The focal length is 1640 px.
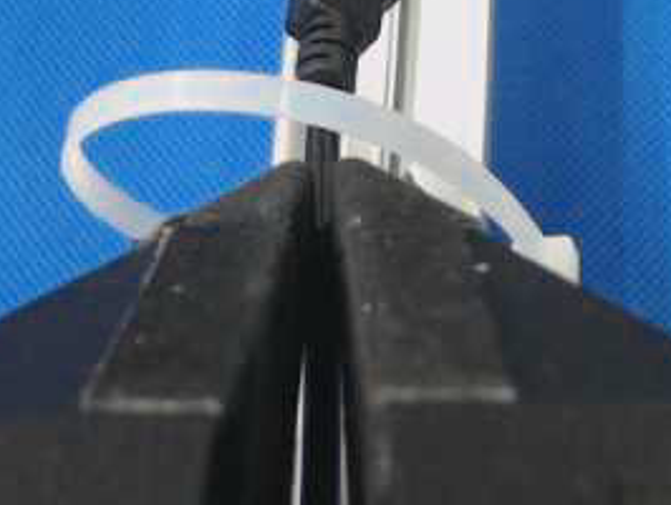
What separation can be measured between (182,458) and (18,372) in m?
0.01

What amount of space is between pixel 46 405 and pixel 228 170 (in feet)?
0.54

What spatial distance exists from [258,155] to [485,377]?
162 millimetres

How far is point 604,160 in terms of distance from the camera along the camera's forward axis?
247 millimetres

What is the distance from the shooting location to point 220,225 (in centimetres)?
12.7

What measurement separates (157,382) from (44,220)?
0.523 feet

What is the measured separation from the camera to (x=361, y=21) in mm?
169

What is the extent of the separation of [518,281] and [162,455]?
0.04 metres

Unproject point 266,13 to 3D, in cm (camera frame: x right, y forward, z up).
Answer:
(-1.1, 25.8, 3.8)

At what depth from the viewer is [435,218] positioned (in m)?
0.13

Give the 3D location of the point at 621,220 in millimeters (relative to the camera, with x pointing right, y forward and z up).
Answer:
(42, 242, 5)

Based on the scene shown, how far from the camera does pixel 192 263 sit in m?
0.12

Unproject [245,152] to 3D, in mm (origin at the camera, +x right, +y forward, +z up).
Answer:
(-13, 247, 15)

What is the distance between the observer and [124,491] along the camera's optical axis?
74 mm

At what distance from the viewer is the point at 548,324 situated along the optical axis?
0.322 feet

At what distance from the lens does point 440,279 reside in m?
0.11

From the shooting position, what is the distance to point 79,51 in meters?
0.26
